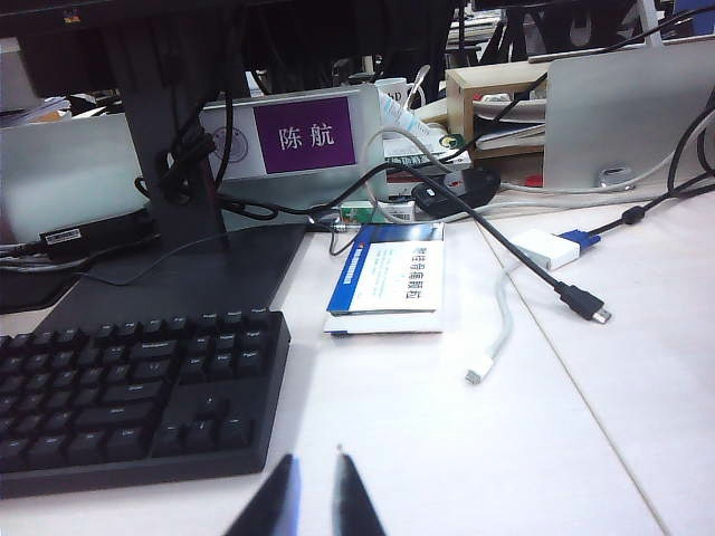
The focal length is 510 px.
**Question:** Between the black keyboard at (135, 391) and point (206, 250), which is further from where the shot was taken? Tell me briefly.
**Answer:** Probably point (206, 250).

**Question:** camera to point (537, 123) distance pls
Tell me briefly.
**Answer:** Close to 64.2 cm.

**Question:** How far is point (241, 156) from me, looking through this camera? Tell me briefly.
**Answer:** Estimated at 60.0 cm.

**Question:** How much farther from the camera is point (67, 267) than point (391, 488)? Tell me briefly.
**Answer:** Looks like 29.4 cm.

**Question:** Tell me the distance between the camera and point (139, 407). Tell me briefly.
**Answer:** About 30.9 cm from the camera.

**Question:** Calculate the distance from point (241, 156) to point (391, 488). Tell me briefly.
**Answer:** Approximately 43.9 cm.

